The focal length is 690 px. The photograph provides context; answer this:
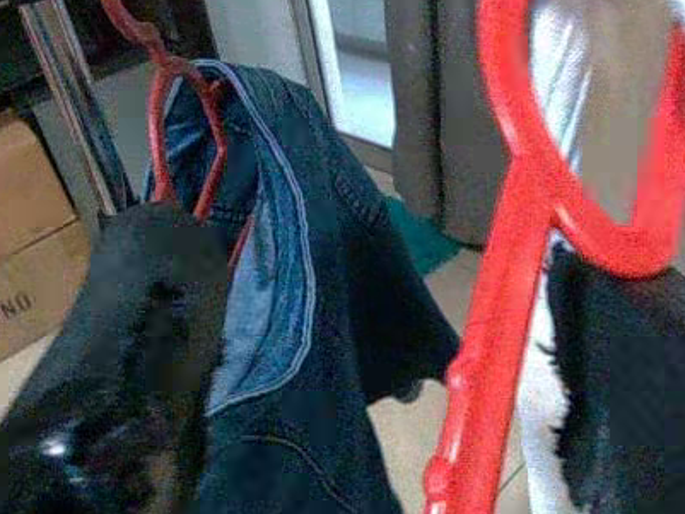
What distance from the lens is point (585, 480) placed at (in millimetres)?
84

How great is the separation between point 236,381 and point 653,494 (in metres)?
0.22

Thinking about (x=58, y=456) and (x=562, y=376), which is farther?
(x=562, y=376)

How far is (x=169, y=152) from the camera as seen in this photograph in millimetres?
383

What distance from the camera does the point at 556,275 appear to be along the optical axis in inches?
3.42

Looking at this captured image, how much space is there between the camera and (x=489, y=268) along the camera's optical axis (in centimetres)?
8.0

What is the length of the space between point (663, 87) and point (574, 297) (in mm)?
34

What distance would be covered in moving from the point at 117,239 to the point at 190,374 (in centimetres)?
2.1

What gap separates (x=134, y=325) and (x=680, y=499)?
55 mm

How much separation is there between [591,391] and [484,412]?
0.01 m

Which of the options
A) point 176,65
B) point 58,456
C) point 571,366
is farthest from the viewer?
point 176,65

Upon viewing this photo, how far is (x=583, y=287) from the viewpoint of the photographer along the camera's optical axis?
0.270 ft

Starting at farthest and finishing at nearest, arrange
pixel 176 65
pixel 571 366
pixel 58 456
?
pixel 176 65 → pixel 571 366 → pixel 58 456

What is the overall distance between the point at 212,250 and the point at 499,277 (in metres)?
0.04

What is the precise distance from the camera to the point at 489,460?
0.07 m

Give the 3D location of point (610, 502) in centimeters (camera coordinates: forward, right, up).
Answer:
(7.9, 2.9, -2.7)

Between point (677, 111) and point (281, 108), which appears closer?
point (677, 111)

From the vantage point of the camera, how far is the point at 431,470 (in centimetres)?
7.6

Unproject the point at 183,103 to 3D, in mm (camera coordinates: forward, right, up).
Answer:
(369, -86, 83)

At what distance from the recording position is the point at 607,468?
0.261ft

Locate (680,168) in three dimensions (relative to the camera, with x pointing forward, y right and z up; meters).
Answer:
(0.090, 0.044, 0.012)

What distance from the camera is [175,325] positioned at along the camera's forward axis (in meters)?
0.07

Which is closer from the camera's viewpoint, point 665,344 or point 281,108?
point 665,344
